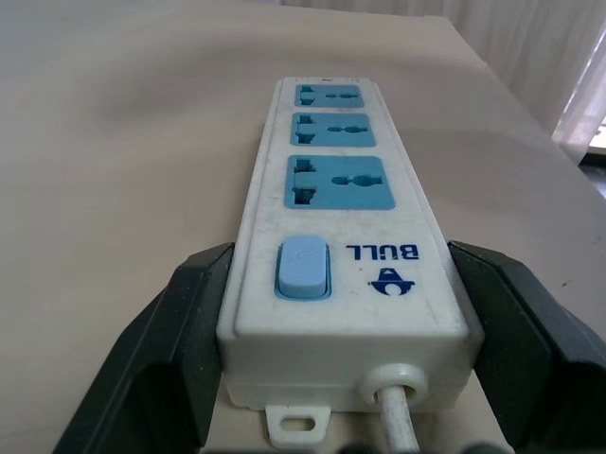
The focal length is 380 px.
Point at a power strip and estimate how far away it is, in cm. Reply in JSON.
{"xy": [346, 302], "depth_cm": 8.3}
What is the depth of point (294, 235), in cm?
10.1
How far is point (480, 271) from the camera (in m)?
0.08
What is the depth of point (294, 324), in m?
0.08
